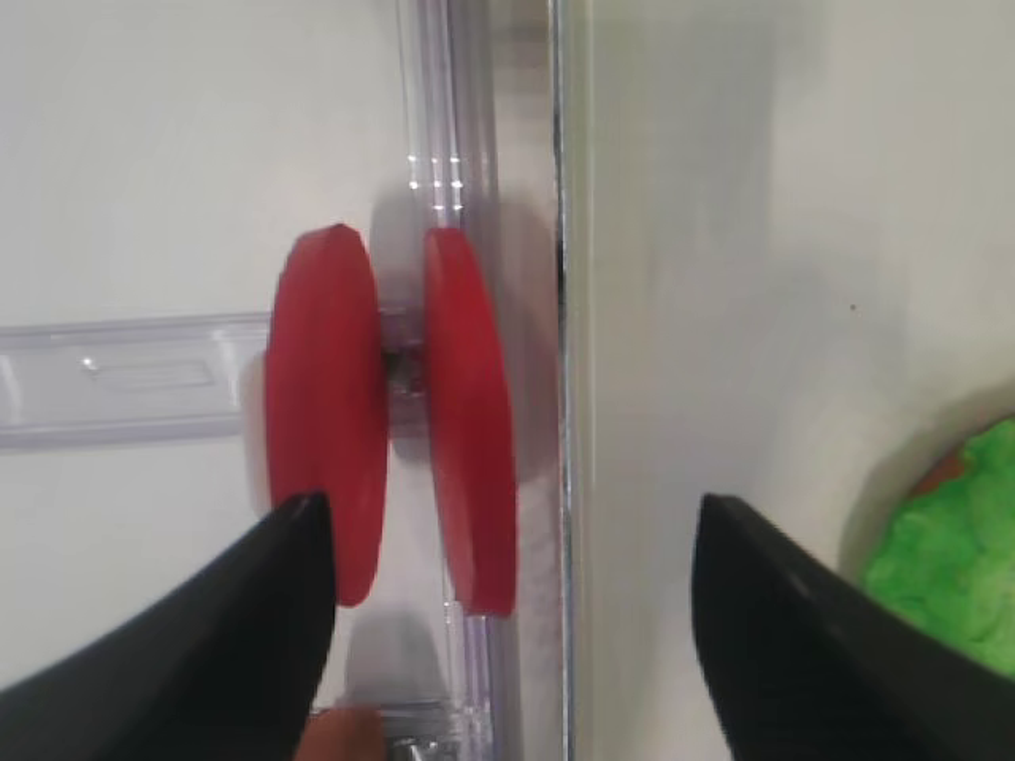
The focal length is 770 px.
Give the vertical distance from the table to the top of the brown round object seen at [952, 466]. 2.0 centimetres.
